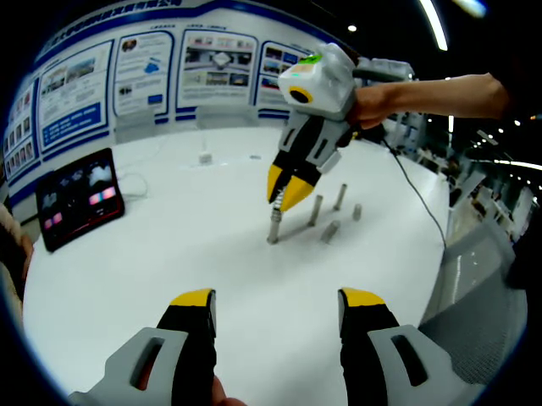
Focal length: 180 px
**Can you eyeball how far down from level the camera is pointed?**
approximately 32°

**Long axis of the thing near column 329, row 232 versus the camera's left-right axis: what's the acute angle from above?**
approximately 51°

